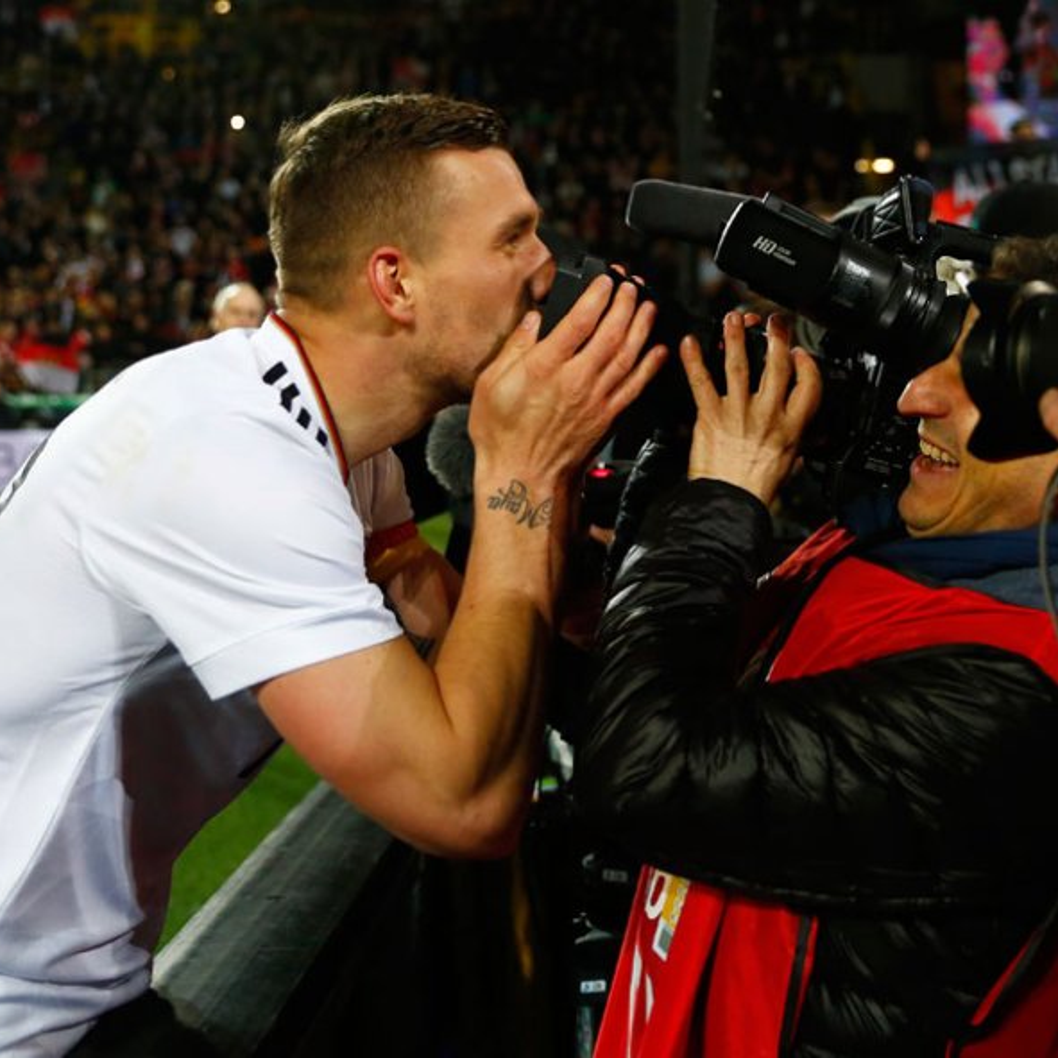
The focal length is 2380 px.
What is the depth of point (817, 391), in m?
1.976
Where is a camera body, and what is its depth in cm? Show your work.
Pixel: (815, 281)
Endpoints: (557, 264), (958, 332)
Size in the image = √((958 - 557)² + (332 - 264)²) = 407 px
Actual size ≈ 34.0 cm
Distance from the camera = focal length · actual size / size in the image = 2380 · 34.0 / 407 = 198.8 cm
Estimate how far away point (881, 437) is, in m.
2.035
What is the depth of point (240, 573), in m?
1.928
